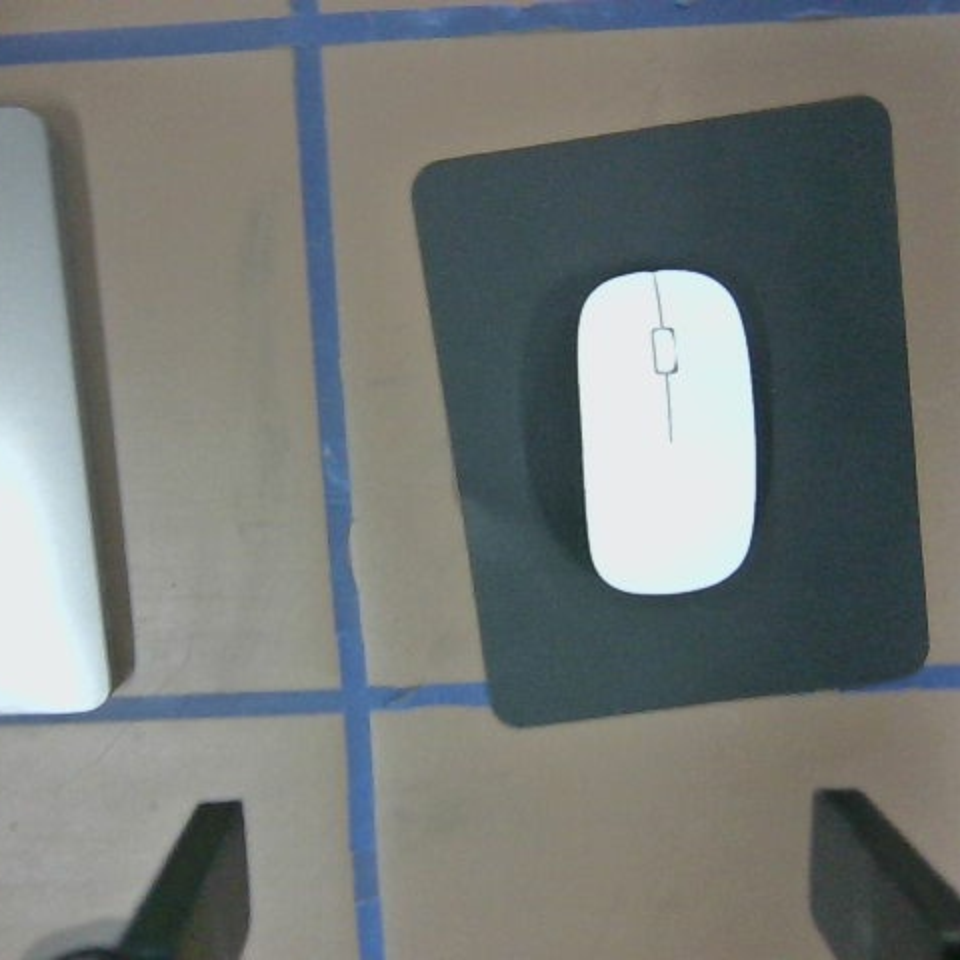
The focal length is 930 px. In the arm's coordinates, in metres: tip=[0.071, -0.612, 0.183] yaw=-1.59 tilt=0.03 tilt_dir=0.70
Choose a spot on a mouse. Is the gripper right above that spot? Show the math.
Mouse: pixel (665, 369)
Where the gripper would land: (497, 592)
Error right in the picture ≈ 0.056 m
Error up in the picture ≈ 0.079 m
Picture right, in the arm's axes = (cos(yaw), sin(yaw)) = (cos(-1.59), sin(-1.59)) = (-0.019, -1.000)
Picture up, in the arm's axes = (-sin(yaw), cos(yaw)) = (1.000, -0.019)
Move = error right × picture right + error up × picture up = 0.056 × (-0.019, -1.000) + 0.079 × (1.000, -0.019) = (0.078, -0.058) m
Goal = tip + move = (0.071, -0.612) + (0.078, -0.058) = (0.149, -0.670) m
Distance to move = √(0.078² + (-0.058)²) = 0.097 m
Lined up (within 0.02 m)? 0.097 ≥ 0.02, so no
